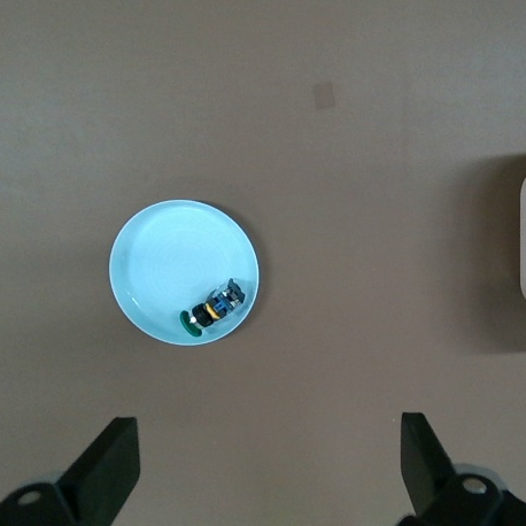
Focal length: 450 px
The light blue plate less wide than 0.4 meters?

Yes

